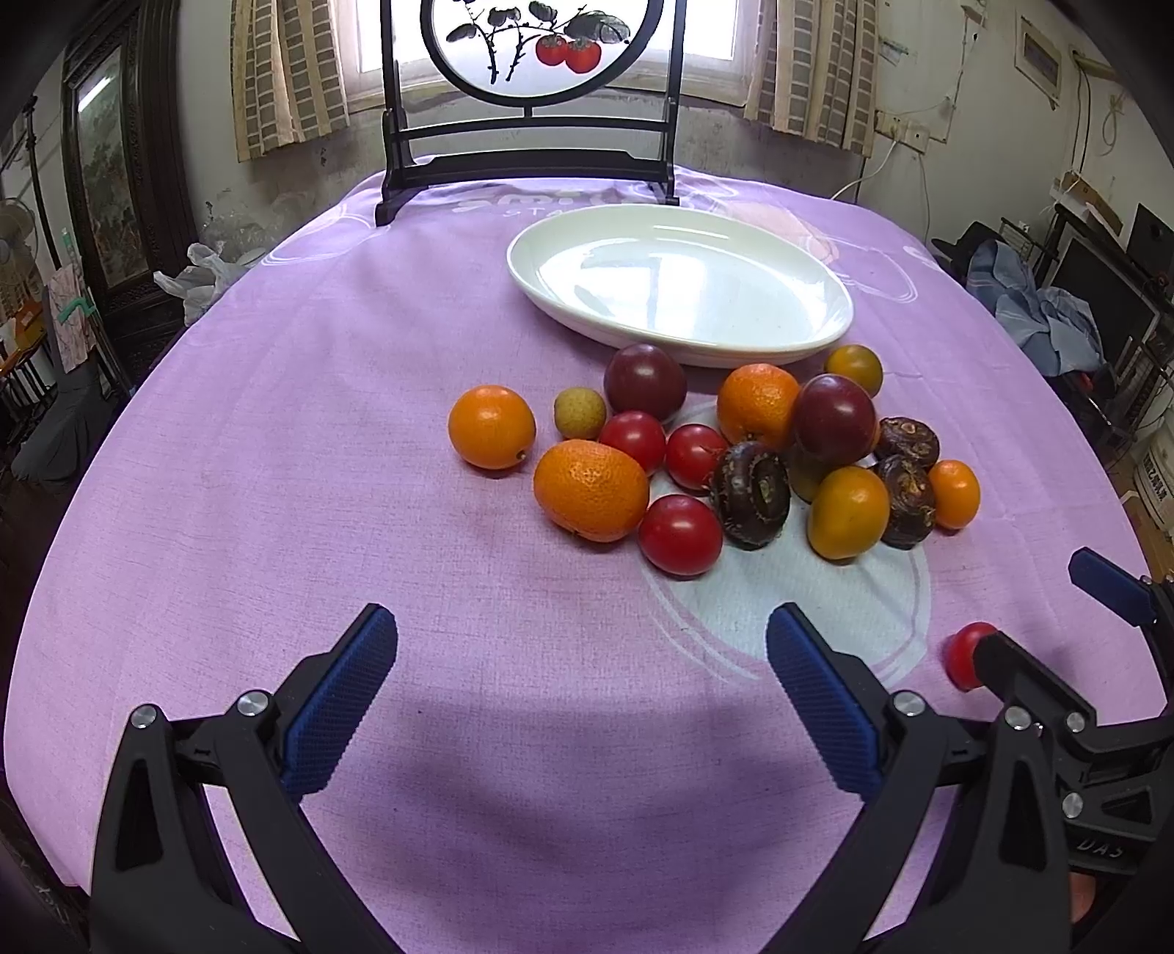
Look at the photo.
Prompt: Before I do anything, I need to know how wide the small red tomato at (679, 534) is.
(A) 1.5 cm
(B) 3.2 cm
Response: (B) 3.2 cm

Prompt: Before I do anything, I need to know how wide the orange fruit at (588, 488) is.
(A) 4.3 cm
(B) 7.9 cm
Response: (A) 4.3 cm

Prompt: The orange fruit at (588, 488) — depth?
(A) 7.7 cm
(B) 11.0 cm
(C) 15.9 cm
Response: (C) 15.9 cm

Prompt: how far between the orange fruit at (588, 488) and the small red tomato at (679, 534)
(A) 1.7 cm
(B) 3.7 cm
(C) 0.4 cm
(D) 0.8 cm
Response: (B) 3.7 cm

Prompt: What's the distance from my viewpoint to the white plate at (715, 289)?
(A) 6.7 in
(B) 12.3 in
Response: (B) 12.3 in

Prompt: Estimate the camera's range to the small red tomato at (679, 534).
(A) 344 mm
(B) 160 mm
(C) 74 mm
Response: (B) 160 mm

